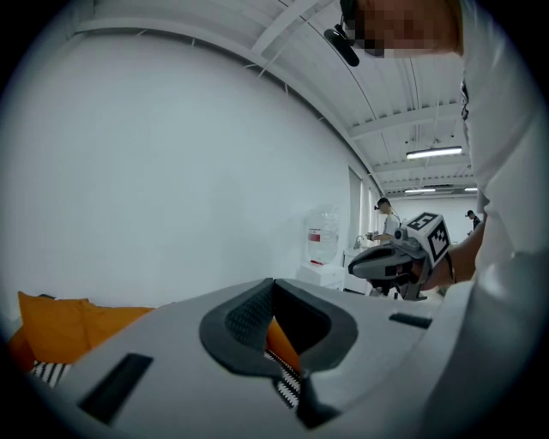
sensor-to-point (191, 277) distance: 2 ft
sensor-to-point (336, 225) distance: 3 ft
sensor-to-point (305, 255) distance: 4 ft
sensor-to-point (318, 171) distance: 5 ft
